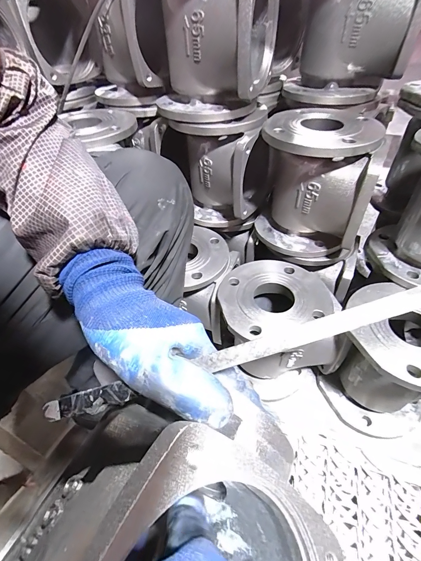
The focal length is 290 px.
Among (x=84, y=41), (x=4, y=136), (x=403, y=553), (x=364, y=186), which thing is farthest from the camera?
(x=84, y=41)

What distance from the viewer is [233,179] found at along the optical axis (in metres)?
0.491

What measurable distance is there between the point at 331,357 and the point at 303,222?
0.234 meters

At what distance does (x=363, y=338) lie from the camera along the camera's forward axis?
1.326 ft

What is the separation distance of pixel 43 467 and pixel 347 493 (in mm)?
439

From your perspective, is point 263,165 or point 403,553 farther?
point 263,165

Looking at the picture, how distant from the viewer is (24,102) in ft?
0.763

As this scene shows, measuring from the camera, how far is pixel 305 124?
1.459 ft

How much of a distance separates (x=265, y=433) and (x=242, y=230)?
0.485 meters

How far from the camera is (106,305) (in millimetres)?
191

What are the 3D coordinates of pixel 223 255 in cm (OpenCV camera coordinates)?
(2.4, -4.6, 53.8)

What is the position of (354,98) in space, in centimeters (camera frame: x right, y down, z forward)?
(25.0, -31.5, 49.8)

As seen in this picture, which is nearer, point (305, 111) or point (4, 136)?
point (4, 136)

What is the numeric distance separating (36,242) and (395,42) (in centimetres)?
62.2

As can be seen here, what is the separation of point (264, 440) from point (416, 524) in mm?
217

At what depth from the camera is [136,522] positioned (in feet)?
0.370

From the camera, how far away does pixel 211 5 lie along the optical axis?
0.377 meters

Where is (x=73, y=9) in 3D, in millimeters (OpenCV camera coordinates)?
(-261, -515, 547)

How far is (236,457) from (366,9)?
59.7cm

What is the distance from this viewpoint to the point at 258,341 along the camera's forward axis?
1.354ft

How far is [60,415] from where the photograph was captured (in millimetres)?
187

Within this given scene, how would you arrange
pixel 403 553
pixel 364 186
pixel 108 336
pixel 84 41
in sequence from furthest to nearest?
1. pixel 84 41
2. pixel 364 186
3. pixel 403 553
4. pixel 108 336

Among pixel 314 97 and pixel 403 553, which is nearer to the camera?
pixel 403 553
